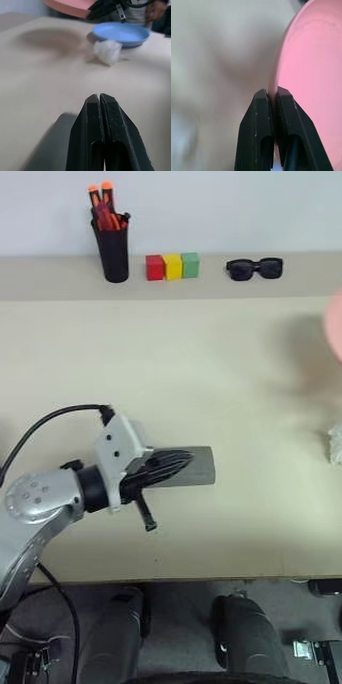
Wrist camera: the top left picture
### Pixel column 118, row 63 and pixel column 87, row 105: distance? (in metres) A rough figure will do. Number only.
0.28

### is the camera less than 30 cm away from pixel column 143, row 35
no

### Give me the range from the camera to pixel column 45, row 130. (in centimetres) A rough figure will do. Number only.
19

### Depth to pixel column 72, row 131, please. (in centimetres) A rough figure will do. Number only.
6

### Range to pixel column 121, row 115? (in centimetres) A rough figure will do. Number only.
7

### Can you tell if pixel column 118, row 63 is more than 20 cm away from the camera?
yes

